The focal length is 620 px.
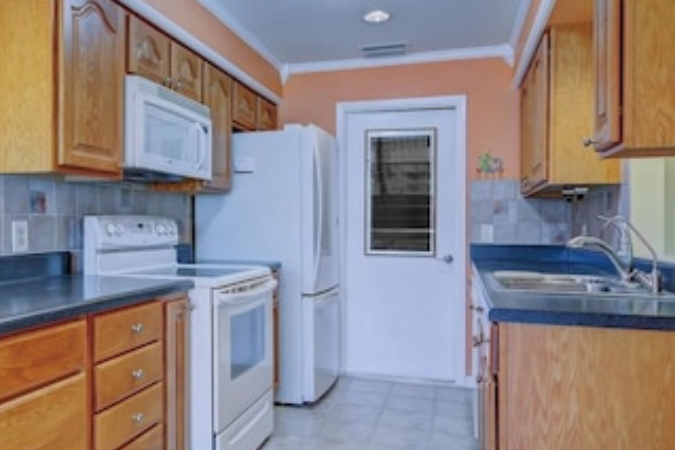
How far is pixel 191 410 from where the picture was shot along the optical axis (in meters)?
2.32

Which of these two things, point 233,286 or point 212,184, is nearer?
point 233,286

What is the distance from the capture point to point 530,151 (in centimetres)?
367

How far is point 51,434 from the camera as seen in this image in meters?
1.46

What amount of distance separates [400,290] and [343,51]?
167cm

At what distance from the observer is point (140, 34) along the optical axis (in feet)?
8.24

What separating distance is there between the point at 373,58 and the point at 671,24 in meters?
2.82

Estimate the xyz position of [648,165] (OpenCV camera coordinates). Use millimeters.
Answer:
(1208, -229, 2769)

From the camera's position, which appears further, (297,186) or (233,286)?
(297,186)

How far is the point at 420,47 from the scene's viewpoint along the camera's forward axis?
4.21 meters

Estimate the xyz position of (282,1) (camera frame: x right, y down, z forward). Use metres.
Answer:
(-0.31, -1.15, 3.24)

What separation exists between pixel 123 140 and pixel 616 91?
65.4 inches

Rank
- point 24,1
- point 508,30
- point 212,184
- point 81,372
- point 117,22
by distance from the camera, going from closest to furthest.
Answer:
1. point 81,372
2. point 24,1
3. point 117,22
4. point 212,184
5. point 508,30

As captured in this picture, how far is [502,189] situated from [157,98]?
2484 millimetres

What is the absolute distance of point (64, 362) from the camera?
1523 mm

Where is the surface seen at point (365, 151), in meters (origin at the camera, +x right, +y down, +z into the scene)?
(0.16, -0.51, 4.48)

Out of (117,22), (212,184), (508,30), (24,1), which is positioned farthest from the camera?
(508,30)

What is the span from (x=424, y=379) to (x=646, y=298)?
99.3 inches

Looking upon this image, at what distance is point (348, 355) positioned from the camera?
4.45m

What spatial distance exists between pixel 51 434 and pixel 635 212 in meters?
2.39

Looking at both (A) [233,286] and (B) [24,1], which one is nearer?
(B) [24,1]

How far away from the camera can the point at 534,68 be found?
3.46 meters

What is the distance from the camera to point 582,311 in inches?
65.4
